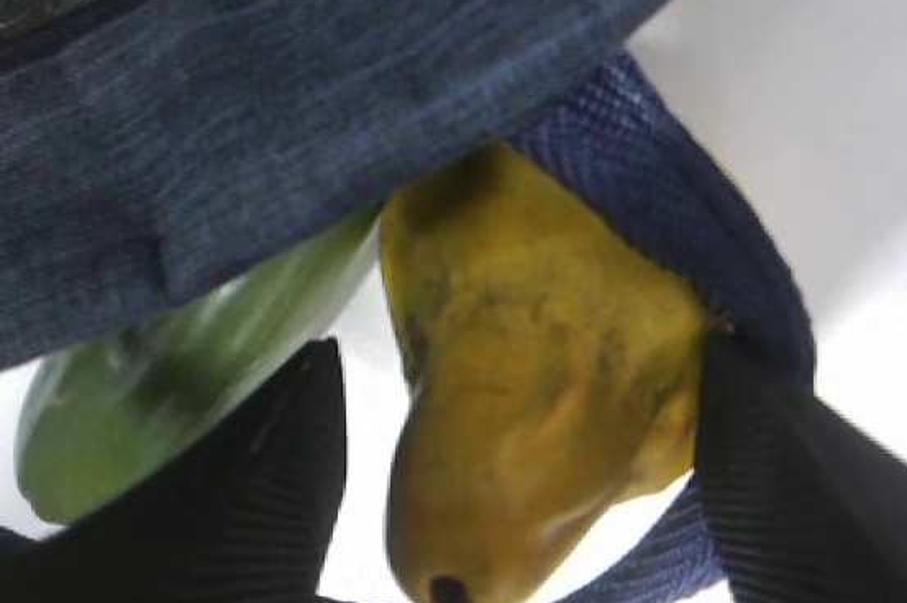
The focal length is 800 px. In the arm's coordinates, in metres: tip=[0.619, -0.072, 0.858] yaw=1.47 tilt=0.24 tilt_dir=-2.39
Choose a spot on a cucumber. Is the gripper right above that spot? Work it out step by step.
Cucumber: pixel (115, 403)
Going straight down, the gripper lands at: (521, 391)
Offset right in the picture ≈ -0.063 m
Offset up in the picture ≈ -0.004 m
Picture right, in the arm's axes = (cos(yaw), sin(yaw)) = (cos(1.47), sin(1.47)) = (0.101, 0.995)
Picture up, in the arm's axes = (-sin(yaw), cos(yaw)) = (-0.995, 0.101)
Move = offset right × picture right + offset up × picture up = -0.063 × (0.101, 0.995) + (-0.004) × (-0.995, 0.101) = (-0.002, -0.063) m
New position = tip + move = (0.619, -0.072) + (-0.002, -0.063) = (0.617, -0.135) m
Distance to move = √((-0.002)² + (-0.063)²) = 0.063 m
Lined up (within 0.02 m)? 0.063 ≥ 0.02, so no
